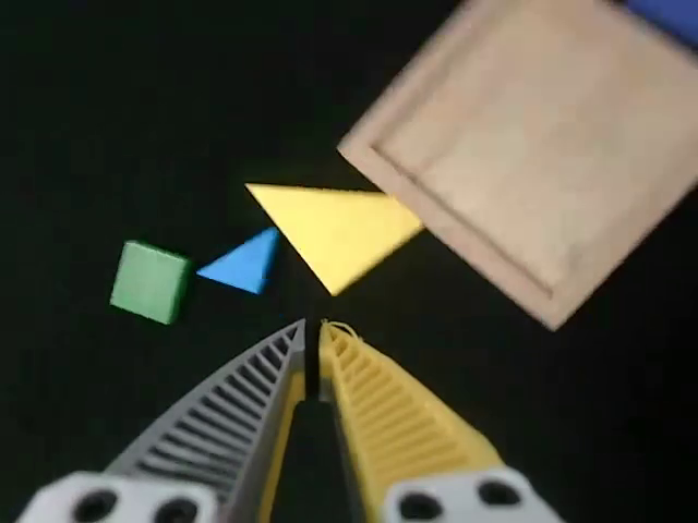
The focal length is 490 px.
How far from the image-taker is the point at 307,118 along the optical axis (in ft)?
0.786

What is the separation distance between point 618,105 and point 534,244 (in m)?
0.067

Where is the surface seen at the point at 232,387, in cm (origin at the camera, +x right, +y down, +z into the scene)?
(-2.1, 2.6, 10.0)

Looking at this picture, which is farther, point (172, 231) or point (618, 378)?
point (172, 231)

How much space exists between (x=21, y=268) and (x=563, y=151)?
0.287 metres

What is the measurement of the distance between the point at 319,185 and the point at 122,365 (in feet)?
0.471

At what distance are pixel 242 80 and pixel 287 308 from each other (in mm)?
116

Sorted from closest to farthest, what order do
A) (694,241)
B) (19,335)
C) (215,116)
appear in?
(694,241), (215,116), (19,335)

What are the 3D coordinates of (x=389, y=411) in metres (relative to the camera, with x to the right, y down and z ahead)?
(0.010, 0.030, 0.097)

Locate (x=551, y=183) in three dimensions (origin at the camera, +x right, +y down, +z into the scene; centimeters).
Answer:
(9.2, -3.1, 21.5)

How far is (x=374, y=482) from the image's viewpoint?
8.0cm

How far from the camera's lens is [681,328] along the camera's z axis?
0.206 m

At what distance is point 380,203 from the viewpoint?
23.1cm

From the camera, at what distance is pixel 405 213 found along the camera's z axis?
0.228m

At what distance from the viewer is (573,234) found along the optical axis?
0.213m

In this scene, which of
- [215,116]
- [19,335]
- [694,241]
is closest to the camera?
[694,241]

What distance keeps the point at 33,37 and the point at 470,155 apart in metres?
0.246

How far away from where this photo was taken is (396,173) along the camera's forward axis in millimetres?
226

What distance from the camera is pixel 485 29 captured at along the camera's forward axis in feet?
0.720

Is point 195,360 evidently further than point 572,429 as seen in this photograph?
Yes

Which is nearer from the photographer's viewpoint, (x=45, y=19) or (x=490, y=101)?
(x=490, y=101)

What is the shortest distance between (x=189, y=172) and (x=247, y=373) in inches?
6.79

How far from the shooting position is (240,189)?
24.8 centimetres
